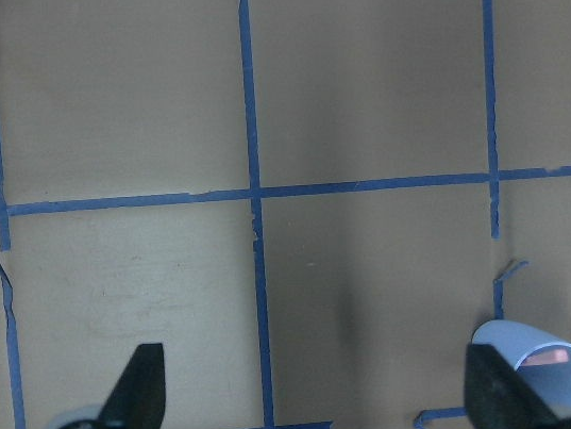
Estimate how much forward motion is left before the fingertips draw even with the cup.
=> Roughly 27.0 centimeters.
Determine the left-right offset of the cup from the fingertips.
=> My estimate is 24.5 centimeters right.
Which vertical adjustment, up or down in the camera picture, aims the jaws straight at the cup?
=> Down from the camera's view.
